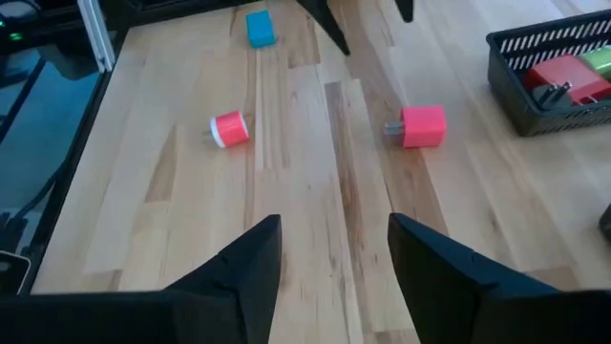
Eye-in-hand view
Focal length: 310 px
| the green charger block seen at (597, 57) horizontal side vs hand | right |
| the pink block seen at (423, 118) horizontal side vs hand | right |
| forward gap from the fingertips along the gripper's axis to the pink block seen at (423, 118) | 20.3 cm |
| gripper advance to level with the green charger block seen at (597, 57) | 23.6 cm |
